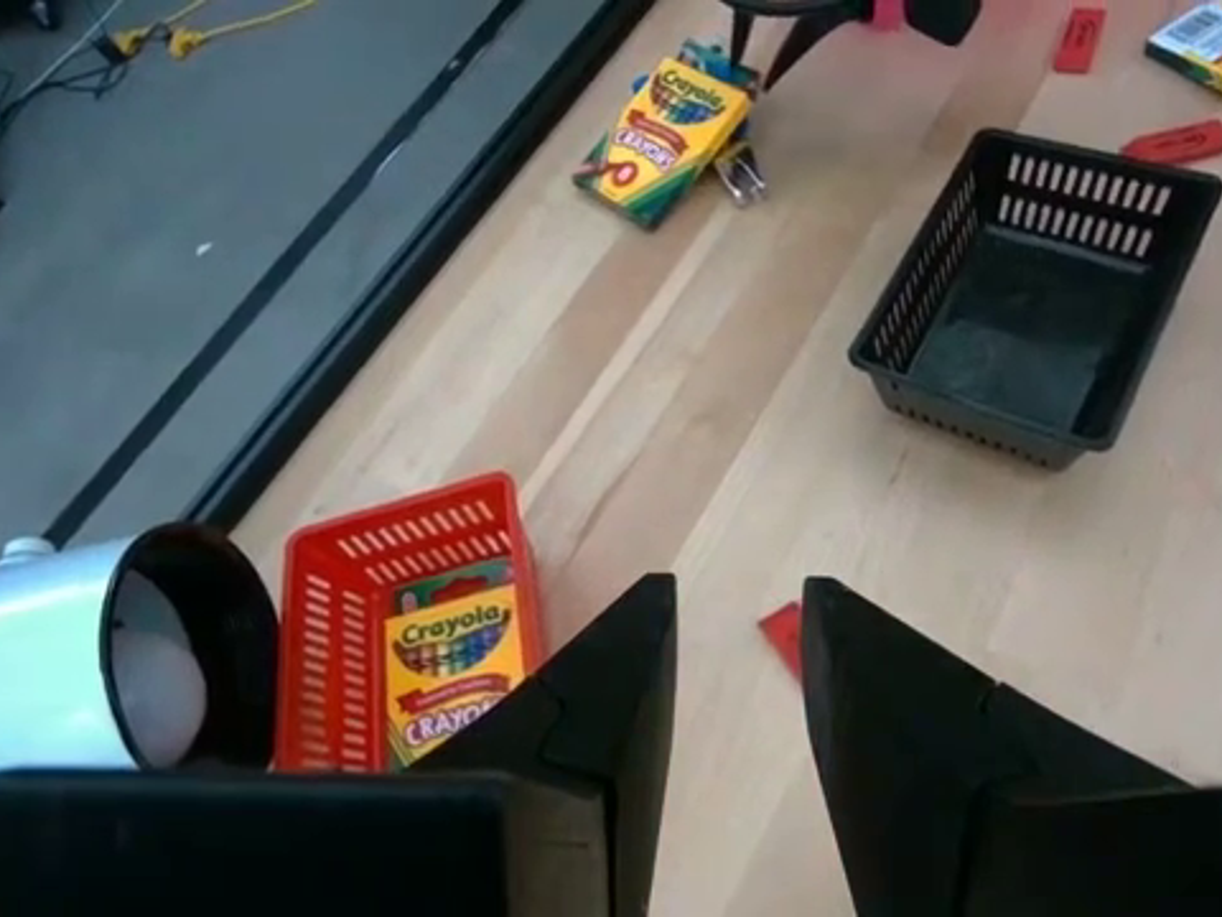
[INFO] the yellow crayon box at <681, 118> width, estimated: 99 mm
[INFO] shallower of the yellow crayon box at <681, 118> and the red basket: the red basket
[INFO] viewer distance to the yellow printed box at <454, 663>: 390 mm
